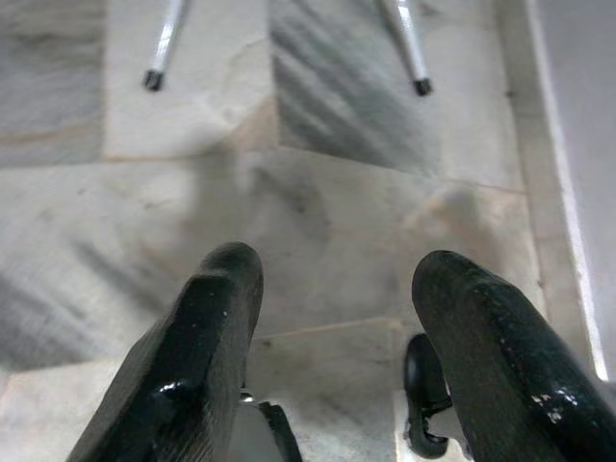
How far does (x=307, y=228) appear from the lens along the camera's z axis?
2.256 ft

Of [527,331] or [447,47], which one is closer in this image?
[527,331]

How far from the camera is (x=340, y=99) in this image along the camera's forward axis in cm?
74.8

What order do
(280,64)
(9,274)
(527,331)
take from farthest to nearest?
1. (280,64)
2. (9,274)
3. (527,331)

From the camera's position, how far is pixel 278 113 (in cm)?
72.2

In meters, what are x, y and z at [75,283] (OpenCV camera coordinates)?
(-0.387, 0.085, 0.627)

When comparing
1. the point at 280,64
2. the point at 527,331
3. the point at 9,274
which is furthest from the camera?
the point at 280,64

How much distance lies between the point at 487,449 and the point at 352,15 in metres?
0.864

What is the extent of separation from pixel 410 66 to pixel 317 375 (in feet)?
2.005

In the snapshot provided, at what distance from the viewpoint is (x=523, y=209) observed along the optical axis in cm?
75.9

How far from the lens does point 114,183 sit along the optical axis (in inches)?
26.08

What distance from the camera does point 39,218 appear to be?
63.7cm

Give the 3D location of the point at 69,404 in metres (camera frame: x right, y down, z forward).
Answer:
(-0.377, 0.268, 0.597)

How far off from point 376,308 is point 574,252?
0.346 m

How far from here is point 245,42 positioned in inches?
28.98

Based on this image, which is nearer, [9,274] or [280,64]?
[9,274]

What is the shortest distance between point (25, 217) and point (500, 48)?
0.972 meters

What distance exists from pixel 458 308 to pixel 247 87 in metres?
0.718

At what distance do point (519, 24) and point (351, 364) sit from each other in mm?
752

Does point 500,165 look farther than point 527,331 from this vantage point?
Yes

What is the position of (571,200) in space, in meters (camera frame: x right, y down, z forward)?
(0.438, -0.052, 0.665)

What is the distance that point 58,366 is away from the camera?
0.603m

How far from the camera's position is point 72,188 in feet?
2.143
